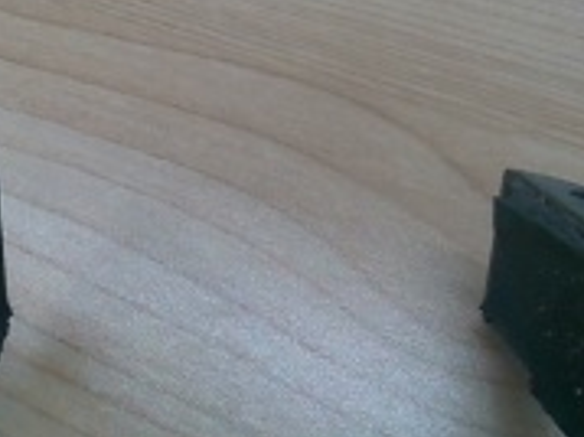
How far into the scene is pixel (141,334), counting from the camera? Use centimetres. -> 11.1 cm
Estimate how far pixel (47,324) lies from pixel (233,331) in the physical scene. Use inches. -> 1.2 in
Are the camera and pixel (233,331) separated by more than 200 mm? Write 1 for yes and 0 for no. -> 0
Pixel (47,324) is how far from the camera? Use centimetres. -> 11.1 cm
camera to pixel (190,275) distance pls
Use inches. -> 4.6 in
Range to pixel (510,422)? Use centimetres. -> 10.7 cm
